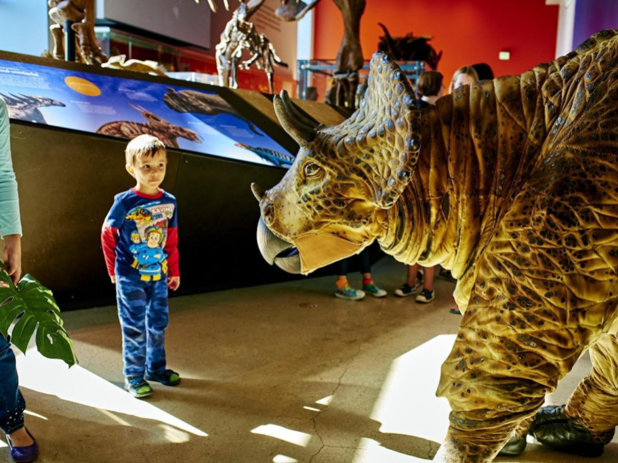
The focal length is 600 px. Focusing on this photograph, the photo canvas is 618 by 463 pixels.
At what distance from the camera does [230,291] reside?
190 inches

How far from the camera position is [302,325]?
4.04m

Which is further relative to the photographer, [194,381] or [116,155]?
[116,155]

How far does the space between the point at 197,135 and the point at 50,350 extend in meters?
3.01

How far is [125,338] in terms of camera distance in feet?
9.46

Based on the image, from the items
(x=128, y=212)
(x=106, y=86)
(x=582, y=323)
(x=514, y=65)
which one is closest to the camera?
(x=582, y=323)

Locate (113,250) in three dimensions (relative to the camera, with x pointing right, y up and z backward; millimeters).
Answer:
(-941, -90, -2882)

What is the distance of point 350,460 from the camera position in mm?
2314

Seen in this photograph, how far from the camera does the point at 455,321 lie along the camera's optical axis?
4.36m

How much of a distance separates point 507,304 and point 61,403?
216 centimetres

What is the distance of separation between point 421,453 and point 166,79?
357 centimetres

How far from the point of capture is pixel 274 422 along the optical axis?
262cm

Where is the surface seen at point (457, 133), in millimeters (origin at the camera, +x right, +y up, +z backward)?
(401, 264, -1611)

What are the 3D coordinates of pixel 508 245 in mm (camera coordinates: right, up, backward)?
(474, -33, -1420)

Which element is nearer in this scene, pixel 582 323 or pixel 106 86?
pixel 582 323

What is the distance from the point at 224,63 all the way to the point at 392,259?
2.84 m

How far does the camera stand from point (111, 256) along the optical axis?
2859 mm

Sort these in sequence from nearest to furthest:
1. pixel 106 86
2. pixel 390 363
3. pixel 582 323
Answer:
pixel 582 323, pixel 390 363, pixel 106 86

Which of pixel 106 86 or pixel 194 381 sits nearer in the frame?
pixel 194 381

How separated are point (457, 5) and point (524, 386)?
11.3m

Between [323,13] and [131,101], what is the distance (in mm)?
8579

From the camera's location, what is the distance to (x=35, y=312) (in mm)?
1735

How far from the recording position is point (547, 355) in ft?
4.52
